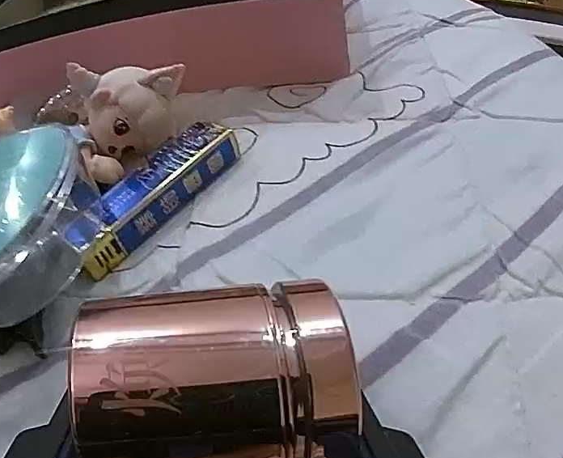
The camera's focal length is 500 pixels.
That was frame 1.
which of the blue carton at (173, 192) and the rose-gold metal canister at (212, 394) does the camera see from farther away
The blue carton.
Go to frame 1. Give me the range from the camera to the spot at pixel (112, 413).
Roughly 81 millimetres.
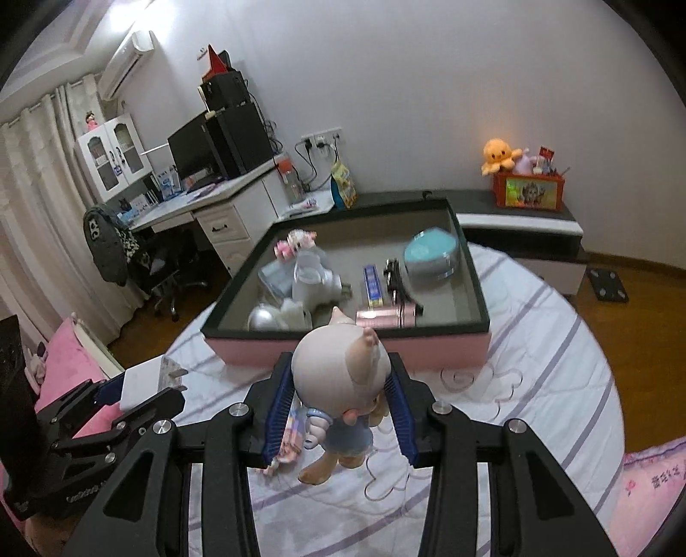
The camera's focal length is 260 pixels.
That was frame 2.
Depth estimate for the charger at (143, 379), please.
Roughly 136 millimetres.
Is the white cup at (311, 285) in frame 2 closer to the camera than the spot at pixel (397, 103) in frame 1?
No.
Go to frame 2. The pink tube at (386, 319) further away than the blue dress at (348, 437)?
Yes.
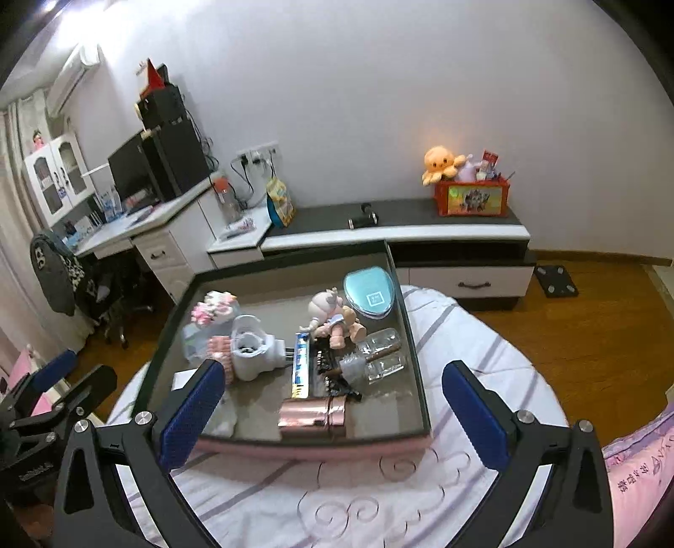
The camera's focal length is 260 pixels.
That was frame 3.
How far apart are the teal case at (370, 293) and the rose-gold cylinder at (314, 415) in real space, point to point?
Roughly 139 millimetres.
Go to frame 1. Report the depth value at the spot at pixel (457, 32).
Roughly 260 millimetres.
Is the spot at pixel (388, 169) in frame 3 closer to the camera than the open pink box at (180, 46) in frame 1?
No.
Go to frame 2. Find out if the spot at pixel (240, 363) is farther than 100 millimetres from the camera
Yes.
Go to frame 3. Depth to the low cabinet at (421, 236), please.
Roughly 928 millimetres.
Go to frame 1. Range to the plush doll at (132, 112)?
Roughly 192 millimetres.
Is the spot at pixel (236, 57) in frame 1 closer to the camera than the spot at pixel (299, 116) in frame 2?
Yes.
